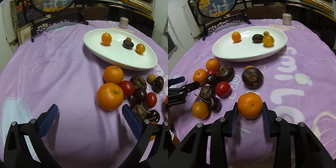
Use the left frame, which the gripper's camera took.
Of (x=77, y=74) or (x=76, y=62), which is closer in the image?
(x=77, y=74)

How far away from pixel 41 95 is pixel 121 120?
0.15m

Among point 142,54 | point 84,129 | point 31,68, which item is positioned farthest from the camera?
point 142,54

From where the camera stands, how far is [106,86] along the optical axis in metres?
0.12

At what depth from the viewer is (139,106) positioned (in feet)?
0.35

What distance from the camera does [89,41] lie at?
0.22 meters

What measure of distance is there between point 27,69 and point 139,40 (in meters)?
0.43

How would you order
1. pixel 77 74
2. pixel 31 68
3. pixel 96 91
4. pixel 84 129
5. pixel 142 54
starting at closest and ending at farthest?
pixel 84 129
pixel 96 91
pixel 77 74
pixel 31 68
pixel 142 54

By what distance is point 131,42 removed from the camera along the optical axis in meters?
0.22

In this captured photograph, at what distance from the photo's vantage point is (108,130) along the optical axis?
10.4 cm

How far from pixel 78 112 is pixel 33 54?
264 millimetres

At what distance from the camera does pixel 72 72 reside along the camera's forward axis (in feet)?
0.57

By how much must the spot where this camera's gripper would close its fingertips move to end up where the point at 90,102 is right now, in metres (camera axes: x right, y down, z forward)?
(0.002, -0.001, 0.003)

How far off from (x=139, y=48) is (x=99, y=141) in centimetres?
28.2

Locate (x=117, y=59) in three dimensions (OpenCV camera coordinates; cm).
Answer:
(8.9, -6.5, 19.2)

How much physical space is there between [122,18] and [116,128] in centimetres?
63.3

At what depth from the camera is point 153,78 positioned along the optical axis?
139 mm

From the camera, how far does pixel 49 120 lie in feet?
0.28

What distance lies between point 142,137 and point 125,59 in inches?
7.97

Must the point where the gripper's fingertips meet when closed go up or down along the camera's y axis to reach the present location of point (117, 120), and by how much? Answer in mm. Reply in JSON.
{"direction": "down", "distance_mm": 29}

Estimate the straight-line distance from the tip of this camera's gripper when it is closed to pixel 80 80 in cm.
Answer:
5.2

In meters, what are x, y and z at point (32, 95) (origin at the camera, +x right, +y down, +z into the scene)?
(-0.111, 0.024, 0.142)

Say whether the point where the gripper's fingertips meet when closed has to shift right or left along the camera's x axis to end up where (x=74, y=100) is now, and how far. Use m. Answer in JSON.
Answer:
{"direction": "left", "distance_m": 0.026}

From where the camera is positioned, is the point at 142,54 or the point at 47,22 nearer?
the point at 142,54

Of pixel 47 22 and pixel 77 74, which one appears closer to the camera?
pixel 77 74

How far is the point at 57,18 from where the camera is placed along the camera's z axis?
0.36m

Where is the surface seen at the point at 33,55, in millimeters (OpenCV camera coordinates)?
(-190, -104, 237)
